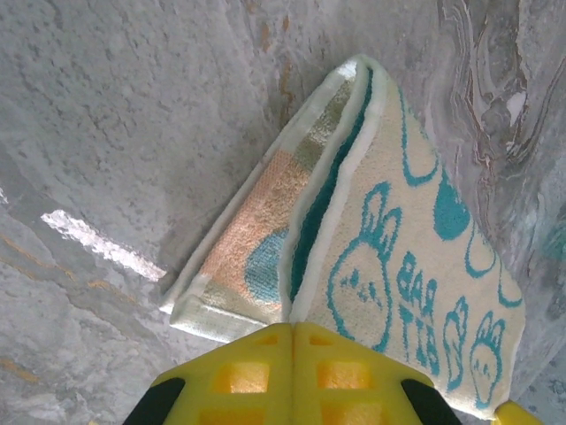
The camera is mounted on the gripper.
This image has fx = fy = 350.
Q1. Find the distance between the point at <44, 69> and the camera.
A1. From the viewpoint of this photo, the point at <44, 69> is 3.7in away.

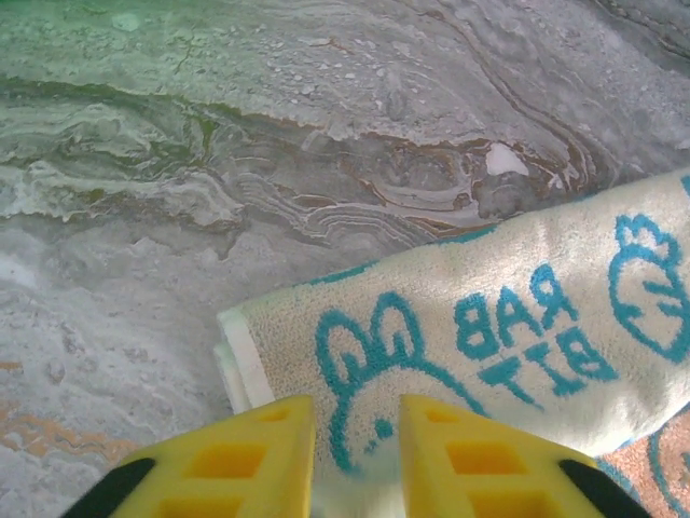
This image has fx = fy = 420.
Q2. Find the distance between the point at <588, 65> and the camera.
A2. From the viewpoint of this photo, the point at <588, 65> is 9.3in away.

